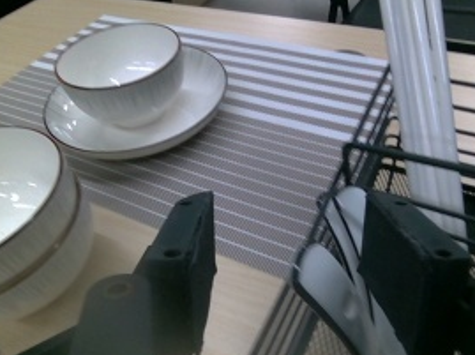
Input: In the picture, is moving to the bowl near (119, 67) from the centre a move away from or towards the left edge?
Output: Towards
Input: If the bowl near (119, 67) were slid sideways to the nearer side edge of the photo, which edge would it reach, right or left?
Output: Left
